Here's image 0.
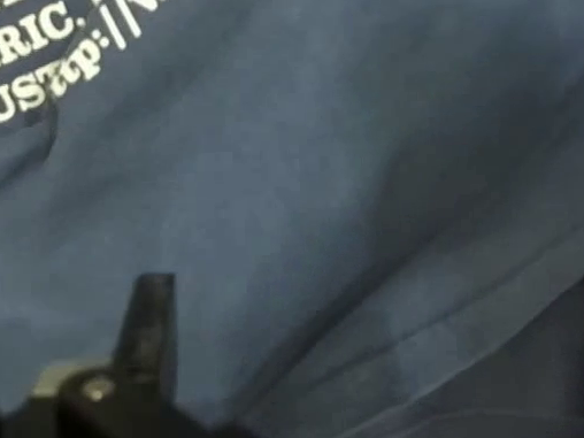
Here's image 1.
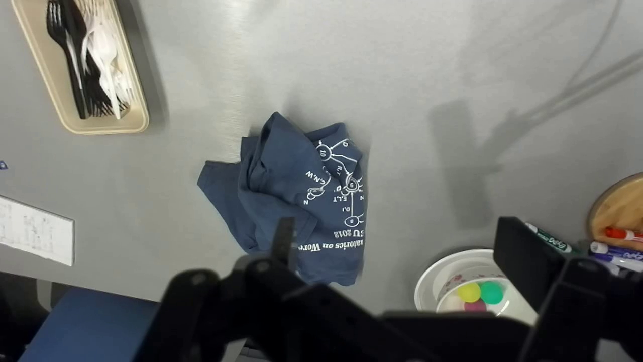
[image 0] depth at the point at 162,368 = 0.129 metres.
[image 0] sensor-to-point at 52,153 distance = 0.260 metres.
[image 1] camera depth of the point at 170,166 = 0.666 metres.
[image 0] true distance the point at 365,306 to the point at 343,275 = 0.013 metres.
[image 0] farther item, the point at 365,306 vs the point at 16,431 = The point at 365,306.
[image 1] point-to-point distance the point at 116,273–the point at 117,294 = 0.078 metres.
